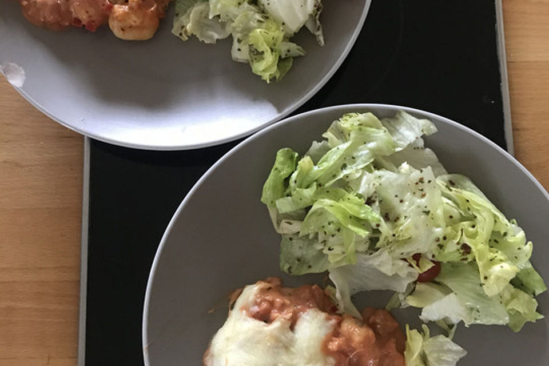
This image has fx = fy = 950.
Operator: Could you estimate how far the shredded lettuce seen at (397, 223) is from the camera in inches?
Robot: 21.2 inches
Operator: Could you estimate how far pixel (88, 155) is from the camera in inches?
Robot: 23.9 inches
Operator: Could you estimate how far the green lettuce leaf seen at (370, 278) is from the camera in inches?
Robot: 21.9 inches
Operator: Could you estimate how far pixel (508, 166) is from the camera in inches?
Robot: 21.8 inches
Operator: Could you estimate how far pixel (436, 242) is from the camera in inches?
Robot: 21.2 inches
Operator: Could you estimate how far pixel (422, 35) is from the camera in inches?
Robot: 24.4 inches
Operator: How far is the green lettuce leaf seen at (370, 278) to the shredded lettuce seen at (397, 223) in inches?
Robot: 1.5 inches
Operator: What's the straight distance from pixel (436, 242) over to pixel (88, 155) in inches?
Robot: 9.0 inches
